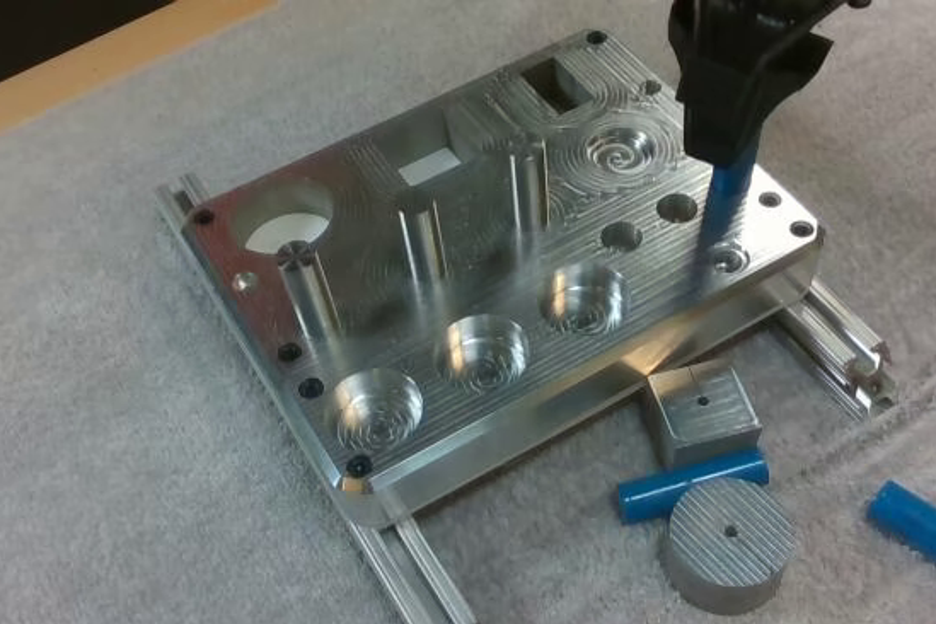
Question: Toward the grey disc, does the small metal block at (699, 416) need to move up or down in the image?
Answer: down

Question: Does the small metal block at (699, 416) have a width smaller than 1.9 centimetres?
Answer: no

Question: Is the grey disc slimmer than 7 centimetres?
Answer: yes

